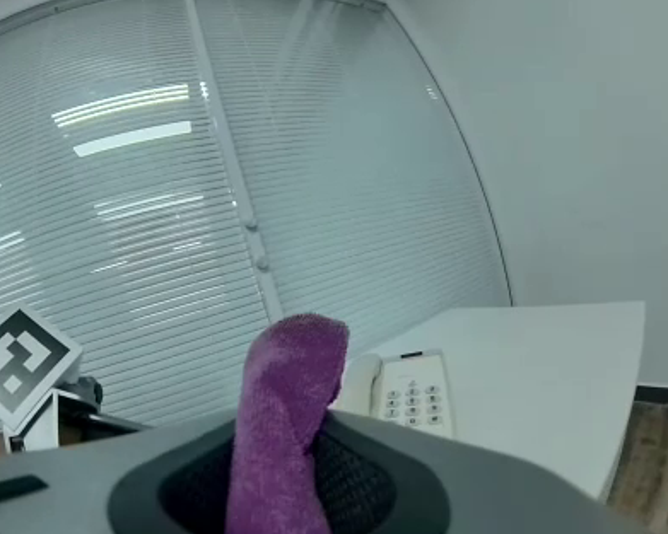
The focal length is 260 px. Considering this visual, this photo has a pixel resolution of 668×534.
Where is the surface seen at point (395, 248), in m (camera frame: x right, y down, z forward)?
(0.212, -0.064, 0.896)

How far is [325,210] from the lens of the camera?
0.789 metres

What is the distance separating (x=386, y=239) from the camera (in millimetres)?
884

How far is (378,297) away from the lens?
83.5 centimetres

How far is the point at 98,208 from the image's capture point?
1.549 ft

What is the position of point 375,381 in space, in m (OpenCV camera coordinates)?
(0.074, 0.192, 0.421)

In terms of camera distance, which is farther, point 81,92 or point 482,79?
point 482,79

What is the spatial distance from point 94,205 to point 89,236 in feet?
0.272

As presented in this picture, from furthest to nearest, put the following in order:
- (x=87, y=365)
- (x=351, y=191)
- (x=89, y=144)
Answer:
(x=351, y=191), (x=89, y=144), (x=87, y=365)

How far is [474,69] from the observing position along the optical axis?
3.406 ft

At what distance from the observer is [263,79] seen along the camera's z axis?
76.0cm

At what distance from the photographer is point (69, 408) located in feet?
0.266

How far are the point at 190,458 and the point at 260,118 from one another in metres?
0.881

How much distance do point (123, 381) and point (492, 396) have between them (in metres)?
0.763

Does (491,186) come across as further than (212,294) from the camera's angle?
Yes

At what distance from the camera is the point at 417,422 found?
31.9 centimetres

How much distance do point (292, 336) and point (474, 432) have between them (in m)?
0.367

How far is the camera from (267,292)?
635 millimetres

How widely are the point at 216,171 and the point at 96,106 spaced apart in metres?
0.437

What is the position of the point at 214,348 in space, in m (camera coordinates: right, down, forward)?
(-0.291, 0.206, 0.574)

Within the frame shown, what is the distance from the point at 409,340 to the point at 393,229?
1.237 feet

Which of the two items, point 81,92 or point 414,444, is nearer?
point 414,444

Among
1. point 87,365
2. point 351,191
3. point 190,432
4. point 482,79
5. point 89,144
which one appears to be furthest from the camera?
point 482,79
